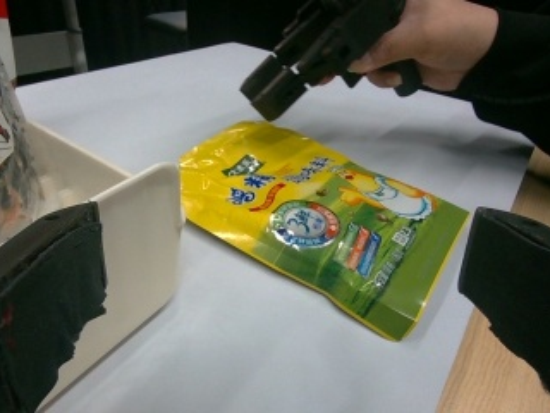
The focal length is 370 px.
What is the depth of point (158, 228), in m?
0.154
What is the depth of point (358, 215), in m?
0.237
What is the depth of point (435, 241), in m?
0.231
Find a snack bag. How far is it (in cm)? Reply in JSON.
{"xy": [349, 229], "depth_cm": 22.6}
